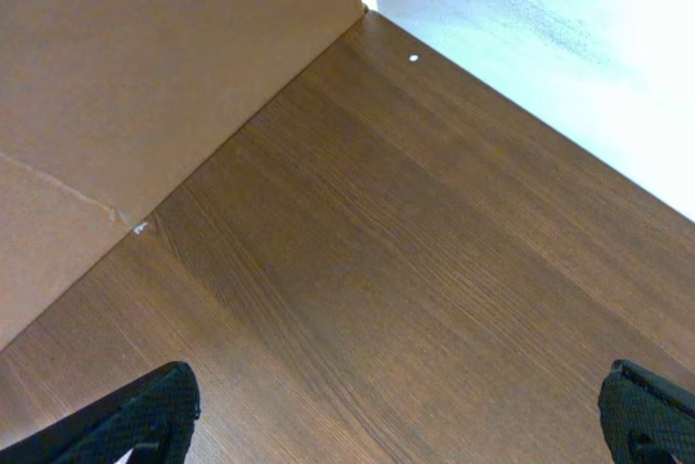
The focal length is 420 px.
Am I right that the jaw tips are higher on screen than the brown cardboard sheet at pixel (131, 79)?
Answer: nope
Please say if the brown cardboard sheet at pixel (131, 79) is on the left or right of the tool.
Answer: left
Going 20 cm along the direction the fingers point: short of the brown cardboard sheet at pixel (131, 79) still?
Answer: yep
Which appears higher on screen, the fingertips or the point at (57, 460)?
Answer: the fingertips
